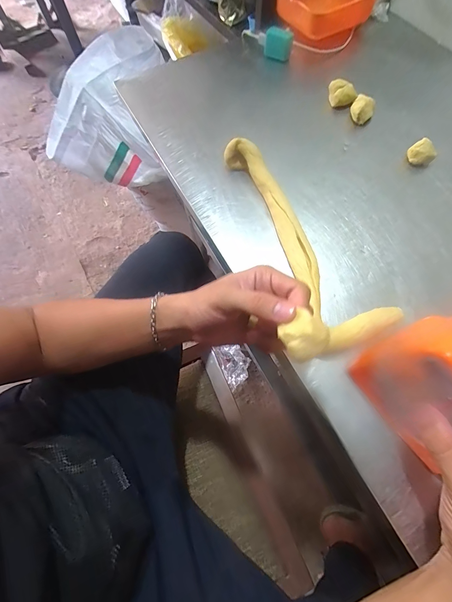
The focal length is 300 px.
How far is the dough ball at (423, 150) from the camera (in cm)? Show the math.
Edges: (408, 163), (433, 144)
True size: about 4.6 cm
Size in the image = sqrt((433 - 408)^2 + (163 - 144)^2) = 31 px
Distance = focal length * true size / size in the image = 300 * 4.6 / 31 = 44.5 cm
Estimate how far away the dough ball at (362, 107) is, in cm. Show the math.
Edges: (361, 93), (361, 125)
True size: about 5.2 cm
Size in the image = 125 - 93 = 32 px
Distance = focal length * true size / size in the image = 300 * 5.2 / 32 = 48.8 cm
